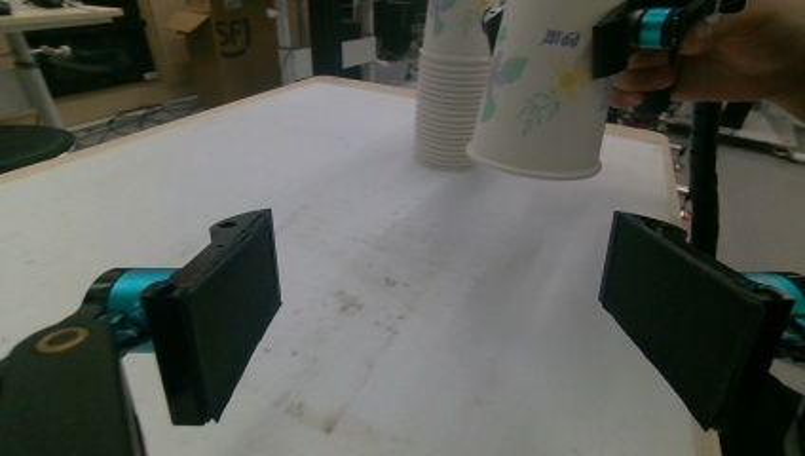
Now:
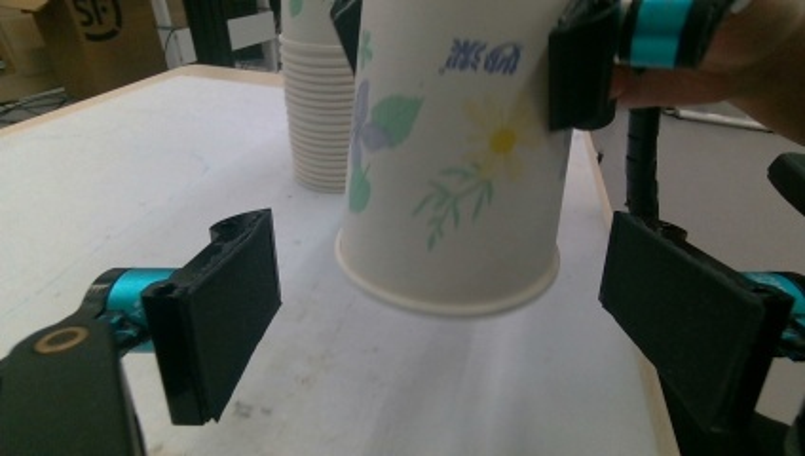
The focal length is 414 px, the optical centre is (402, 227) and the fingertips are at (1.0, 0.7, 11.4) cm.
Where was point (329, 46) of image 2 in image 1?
[459, 58]
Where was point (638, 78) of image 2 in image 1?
[688, 76]
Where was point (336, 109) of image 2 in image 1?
[461, 105]
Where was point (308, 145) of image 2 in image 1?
[433, 132]
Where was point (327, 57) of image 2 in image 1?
[456, 66]
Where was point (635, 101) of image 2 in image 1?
[690, 95]
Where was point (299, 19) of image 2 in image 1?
[439, 38]
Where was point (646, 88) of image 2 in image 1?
[697, 85]
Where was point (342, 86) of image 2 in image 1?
[465, 87]
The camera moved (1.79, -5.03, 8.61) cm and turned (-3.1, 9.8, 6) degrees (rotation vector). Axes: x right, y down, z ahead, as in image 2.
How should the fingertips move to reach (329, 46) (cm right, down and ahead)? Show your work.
In image 1: (459, 58)
Lens distortion: small
With the camera's turn undone = (459, 58) rotated by (3.1, -9.8, -6) degrees = (369, 31)
Shift in x = 369 - 329 = 40 px
Pixels from centre = 369 - 402 = -33 px
Depth = (focal length · move right - pixels from centre · move ahead) / shift = (414 · 1.79 - (-33) · 8.61) / 40 = (741.06 - (-284.13)) / 40 = 1025.19 / 40 = 25.6 cm
Right of the camera = (x - centre x) · depth / focal length = (329 - 402) · 25.6 / 414 = -4.5 cm
Down from the camera = (y - centre y) · depth / focal length = (46 - 227) · 25.6 / 414 = -11.2 cm
Offset = (right, down, depth) - fingertips = (-4.5, -11.2, 25.6) - (1.0, 0.7, 11.4) = (-5.5, -11.9, 14.2) cm
Would closing now pinch that exact spot? no
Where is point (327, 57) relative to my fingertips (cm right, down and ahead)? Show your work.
In image 1: (456, 66)
Lens distortion: small
With the camera's turn undone = (456, 66) rotated by (3.1, -9.8, -6) degrees = (367, 39)
Shift in x = 367 - 327 = 40 px
Pixels from centre = 367 - 402 = -35 px
Depth = (focal length · move right - pixels from centre · move ahead) / shift = (414 · 1.79 - (-35) · 8.61) / 40 = (741.06 - (-301.35)) / 40 = 1042.41 / 40 = 26.1 cm
Right of the camera = (x - centre x) · depth / focal length = (327 - 402) · 26.1 / 414 = -4.7 cm
Down from the camera = (y - centre y) · depth / focal length = (57 - 227) · 26.1 / 414 = -10.7 cm
Offset = (right, down, depth) - fingertips = (-4.7, -10.7, 26.1) - (1.0, 0.7, 11.4) = (-5.7, -11.4, 14.7) cm
Would closing now pinch that exact spot? no
